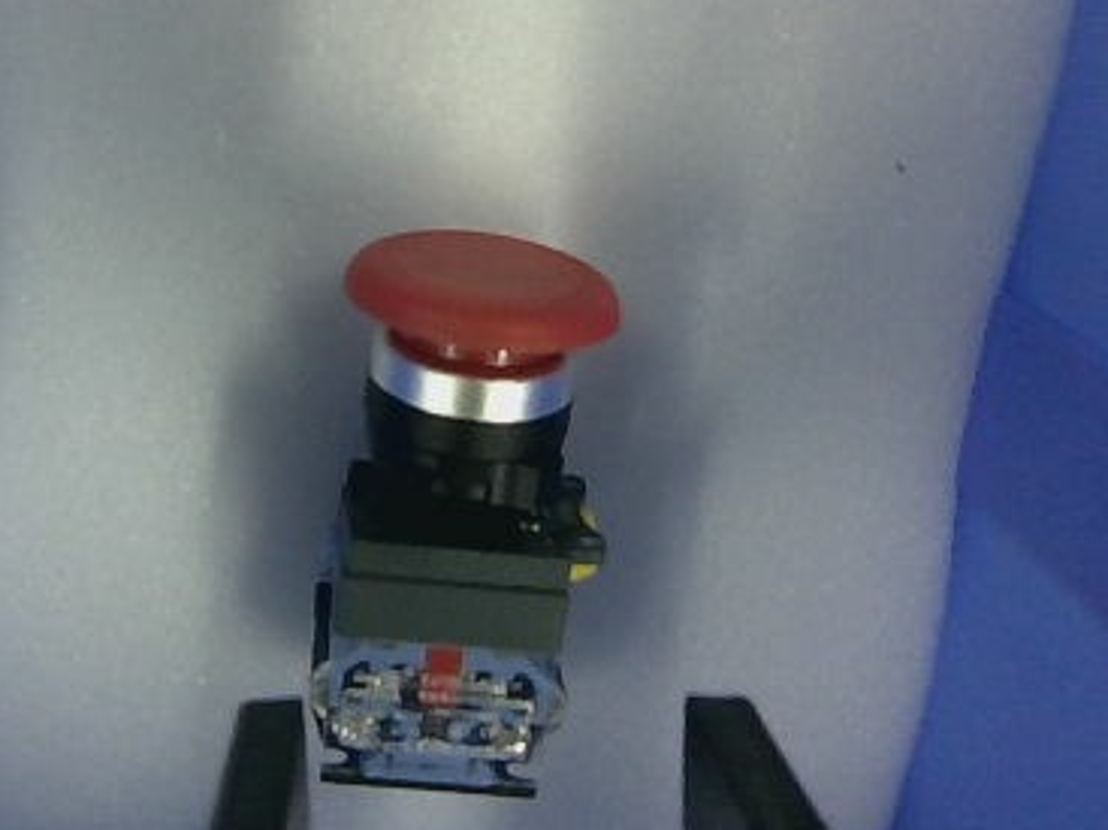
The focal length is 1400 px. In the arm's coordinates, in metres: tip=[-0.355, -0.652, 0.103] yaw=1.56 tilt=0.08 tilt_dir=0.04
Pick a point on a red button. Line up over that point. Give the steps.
Red button: pixel (481, 303)
Where the gripper would land: (472, 627)
Error right in the image: about 0.002 m
Error up in the image: about 0.047 m
Image right, in the arm's axes = (cos(yaw), sin(yaw)) = (cos(1.56), sin(1.56)) = (0.011, 1.000)
Image up, in the arm's axes = (-sin(yaw), cos(yaw)) = (-1.000, 0.011)
Move = error right * image right + error up * image up = 0.002 * (0.011, 1.000) + 0.047 * (-1.000, 0.011) = (-0.047, 0.003) m
Goal = tip + move = (-0.355, -0.652) + (-0.047, 0.003) = (-0.402, -0.649) m
Distance to move = sqrt((-0.047)^2 + 0.003^2) = 0.047 m
Lined up before the move (within 0.02 m)? 0.047 >= 0.02, so no
